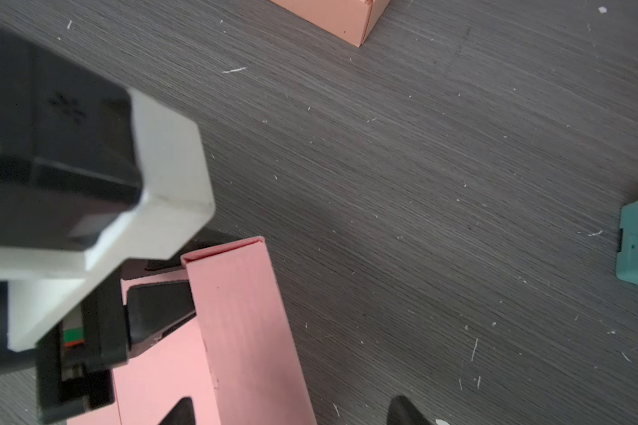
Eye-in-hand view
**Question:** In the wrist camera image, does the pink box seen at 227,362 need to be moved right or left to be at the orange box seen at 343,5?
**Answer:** right

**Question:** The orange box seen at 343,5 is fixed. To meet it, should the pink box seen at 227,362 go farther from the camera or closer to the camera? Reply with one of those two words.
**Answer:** farther

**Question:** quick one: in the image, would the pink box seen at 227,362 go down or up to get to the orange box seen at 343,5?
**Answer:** up

